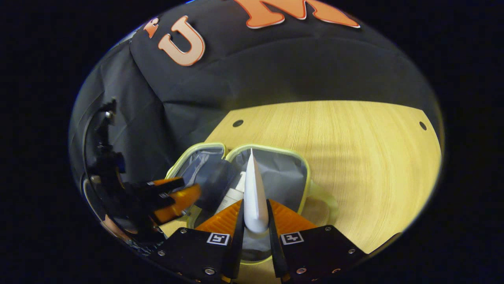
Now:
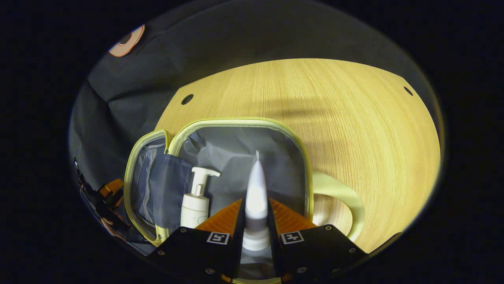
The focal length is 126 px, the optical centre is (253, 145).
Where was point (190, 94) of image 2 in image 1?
[240, 120]
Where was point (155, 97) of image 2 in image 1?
[207, 112]
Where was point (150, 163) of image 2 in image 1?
[200, 163]
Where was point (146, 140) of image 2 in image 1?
[201, 146]
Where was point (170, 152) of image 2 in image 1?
[226, 159]
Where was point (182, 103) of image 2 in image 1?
[233, 125]
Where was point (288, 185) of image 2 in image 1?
[297, 192]
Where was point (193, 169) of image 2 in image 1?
[242, 173]
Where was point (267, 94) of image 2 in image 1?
[299, 132]
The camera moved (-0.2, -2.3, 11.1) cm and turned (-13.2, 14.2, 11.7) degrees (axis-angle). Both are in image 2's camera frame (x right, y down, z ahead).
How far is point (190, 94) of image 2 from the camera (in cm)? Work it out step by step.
In image 1: (240, 120)
Lens distortion: too large to triangulate
Depth: about 38.3 cm
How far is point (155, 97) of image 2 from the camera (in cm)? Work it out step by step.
In image 1: (207, 112)
Lens distortion: too large to triangulate
Depth: about 42.1 cm
